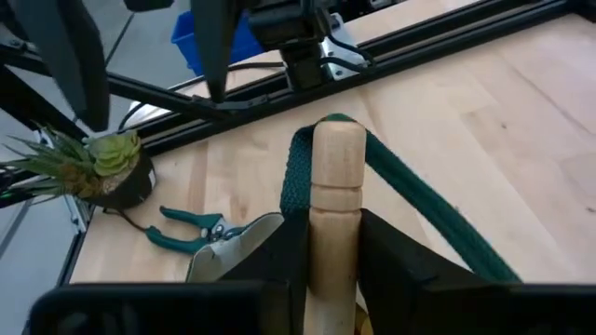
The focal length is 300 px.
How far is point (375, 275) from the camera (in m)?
0.079
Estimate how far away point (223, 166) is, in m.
0.419
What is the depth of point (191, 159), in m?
0.447
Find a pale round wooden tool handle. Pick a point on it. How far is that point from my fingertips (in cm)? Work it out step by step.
Where the fingertips would meet: pixel (328, 220), depth ≈ 10.9 cm
Pale round wooden tool handle: pixel (340, 136), depth ≈ 8.8 cm
Forward = object depth - fingertip depth = 8.8 - 10.9 = -2.1 cm
Right of the fingertips ≈ 0.1 cm
Down from the fingertips ≈ -2.8 cm
Distance = √(forward² + right² + down²) = √((-2.1)² + 0.1² + (-2.8)²) = 3.5 cm
